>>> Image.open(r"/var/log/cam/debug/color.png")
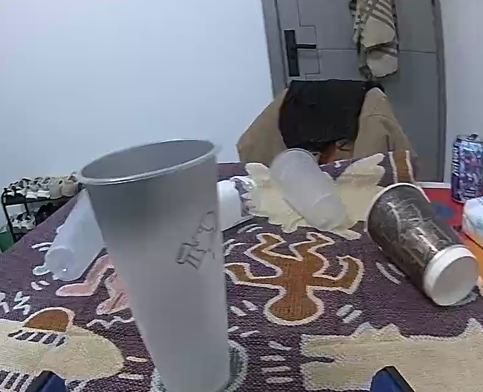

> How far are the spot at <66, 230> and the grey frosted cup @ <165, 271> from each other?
I get 0.340 meters.
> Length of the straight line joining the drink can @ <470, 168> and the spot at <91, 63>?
About 1.912 meters apart.
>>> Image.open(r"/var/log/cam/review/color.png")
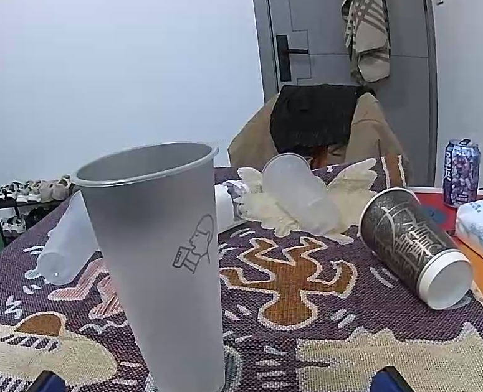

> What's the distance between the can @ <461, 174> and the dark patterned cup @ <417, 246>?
It's about 0.308 meters.
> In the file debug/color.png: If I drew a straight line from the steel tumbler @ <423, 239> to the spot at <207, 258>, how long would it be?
roughly 0.237 meters
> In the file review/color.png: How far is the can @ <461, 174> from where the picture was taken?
Maybe 0.570 meters.
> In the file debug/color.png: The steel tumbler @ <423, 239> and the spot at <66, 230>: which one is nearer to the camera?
The steel tumbler @ <423, 239>.
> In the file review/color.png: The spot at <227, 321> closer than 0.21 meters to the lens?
nope
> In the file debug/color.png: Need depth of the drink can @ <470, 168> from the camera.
Estimated at 0.560 meters.
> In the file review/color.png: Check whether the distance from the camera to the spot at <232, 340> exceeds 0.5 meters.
nope
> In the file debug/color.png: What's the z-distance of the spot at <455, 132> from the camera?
It's roughly 1.671 meters from the lens.
